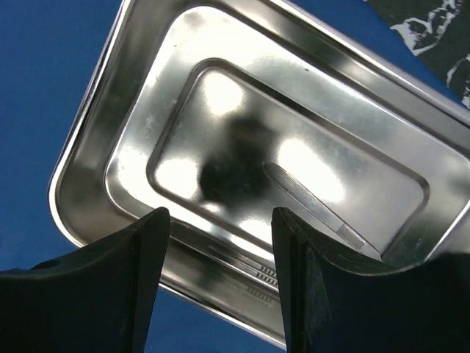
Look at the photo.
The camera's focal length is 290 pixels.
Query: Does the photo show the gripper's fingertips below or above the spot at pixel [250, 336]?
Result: The gripper's fingertips appear above the spot at pixel [250, 336] in the photo.
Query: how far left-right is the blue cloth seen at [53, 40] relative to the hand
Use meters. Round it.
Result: About 0.10 meters left.
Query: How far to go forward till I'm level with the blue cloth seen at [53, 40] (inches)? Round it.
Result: About 4 inches.
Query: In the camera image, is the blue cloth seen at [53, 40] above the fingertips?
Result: Yes.
